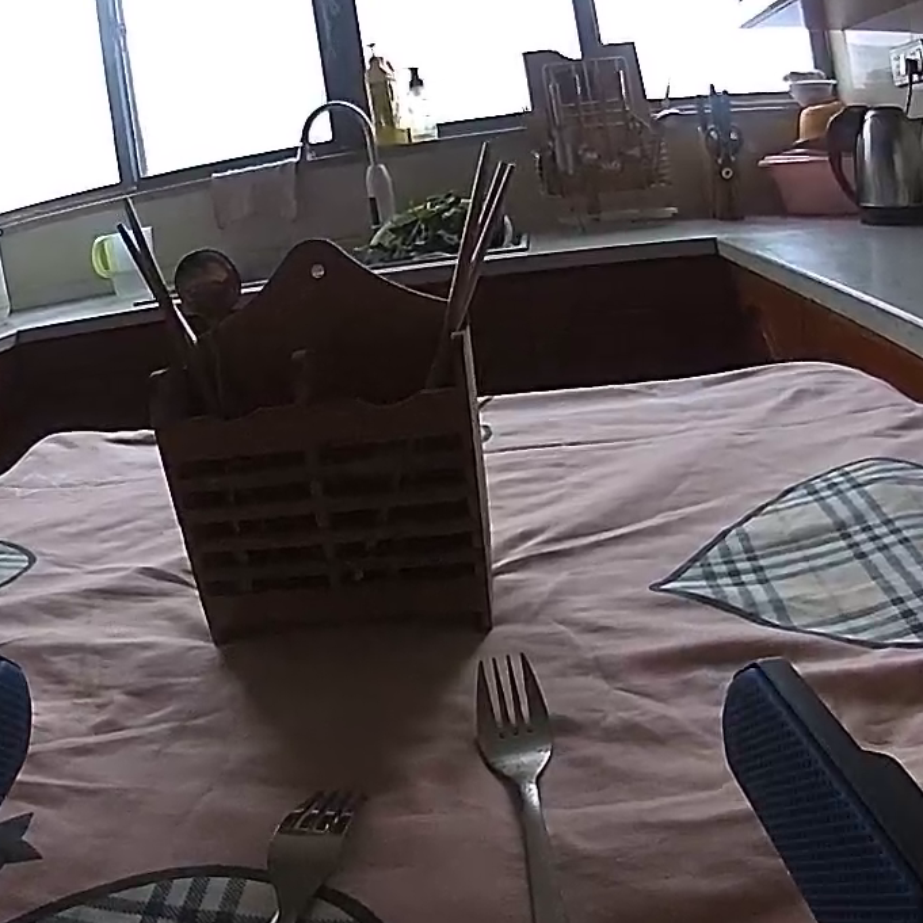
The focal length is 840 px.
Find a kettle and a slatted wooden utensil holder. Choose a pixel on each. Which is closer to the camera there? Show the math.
Kettle: at (884, 145), depth ≈ 127.2 cm
Slatted wooden utensil holder: at (335, 500), depth ≈ 37.8 cm
Compare the depths: 37.8 < 127.2
Closer to the camera: slatted wooden utensil holder
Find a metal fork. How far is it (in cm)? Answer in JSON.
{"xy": [507, 695], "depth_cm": 31.4}
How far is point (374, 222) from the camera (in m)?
1.90
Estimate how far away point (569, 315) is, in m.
1.46
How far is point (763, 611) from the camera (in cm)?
34.3
